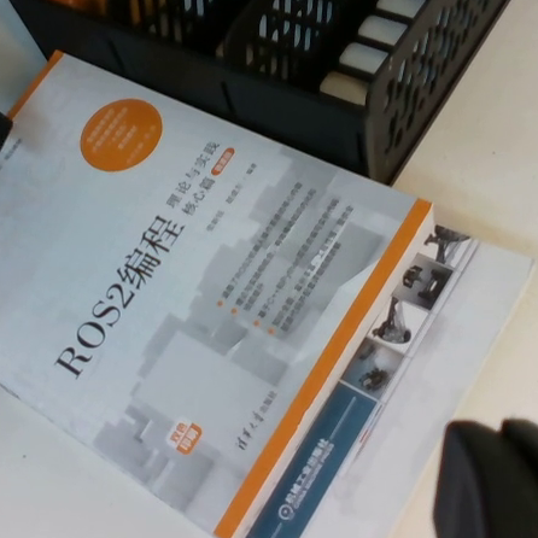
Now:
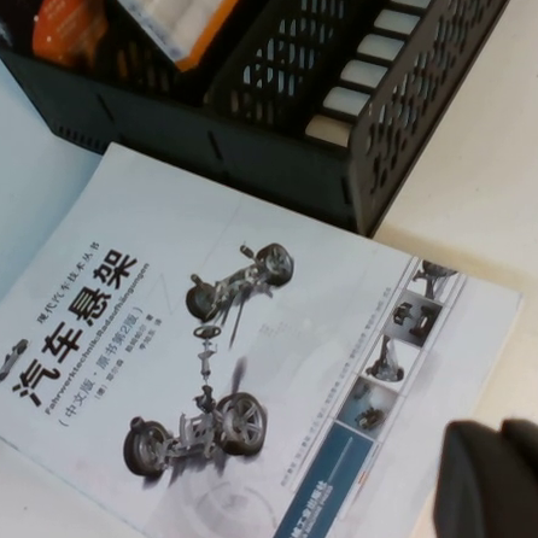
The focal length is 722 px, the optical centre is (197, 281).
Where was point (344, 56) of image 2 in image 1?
[362, 11]
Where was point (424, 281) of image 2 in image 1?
[435, 245]
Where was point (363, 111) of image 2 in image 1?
[381, 69]
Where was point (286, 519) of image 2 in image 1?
[286, 475]
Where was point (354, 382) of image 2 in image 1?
[360, 343]
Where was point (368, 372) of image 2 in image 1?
[375, 333]
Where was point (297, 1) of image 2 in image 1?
out of view
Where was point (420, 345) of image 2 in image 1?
[428, 308]
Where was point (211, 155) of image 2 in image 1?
[223, 104]
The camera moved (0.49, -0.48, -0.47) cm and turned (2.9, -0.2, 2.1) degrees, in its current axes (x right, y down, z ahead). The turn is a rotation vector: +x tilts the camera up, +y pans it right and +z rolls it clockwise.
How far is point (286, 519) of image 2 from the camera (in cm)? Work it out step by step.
In image 1: (286, 475)
Lens distortion: small
Corrected for the turn = (286, 475) rotated by (-2.9, 0.2, -2.1) degrees = (298, 511)
Disparity in x = 298 - 286 = 12 px
Pixels from centre = 298 - 197 = 101 px
Depth = (focal length · move right - pixels from centre · move ahead) / disparity = (722 · 0.49 - 101 · (-0.47)) / 12 = (353.78 - (-47.47)) / 12 = 401.25 / 12 = 33.4 cm
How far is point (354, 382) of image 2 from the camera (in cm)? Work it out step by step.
In image 1: (360, 343)
Lens distortion: small
Corrected for the turn = (360, 343) rotated by (-2.9, 0.2, -2.1) degrees = (366, 374)
Disparity in x = 366 - 354 = 12 px
Pixels from centre = 366 - 197 = 169 px
Depth = (focal length · move right - pixels from centre · move ahead) / disparity = (722 · 0.49 - 169 · (-0.47)) / 12 = (353.78 - (-79.43)) / 12 = 433.21 / 12 = 36.1 cm
